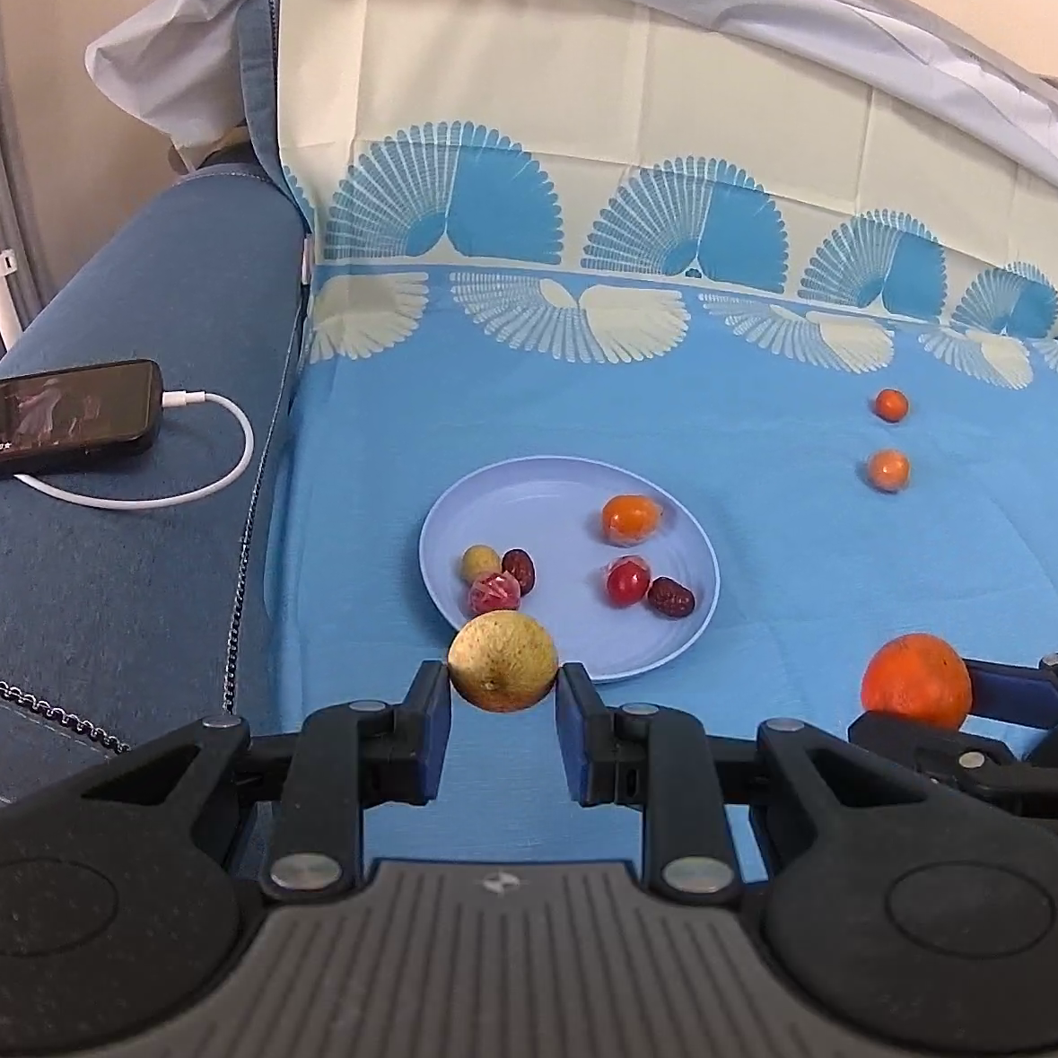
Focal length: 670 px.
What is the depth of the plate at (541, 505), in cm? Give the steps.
Real span ≈ 20.1 cm
Edges: (432, 508), (711, 614)
Apparent span = √((711 − 432)² + (614 − 508)²) = 298 px
Depth = focal length × real span / apparent span = 670 × 20.1 / 298 = 45.2 cm
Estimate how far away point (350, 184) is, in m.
0.63
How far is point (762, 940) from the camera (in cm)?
5.0
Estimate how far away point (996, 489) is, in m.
0.56
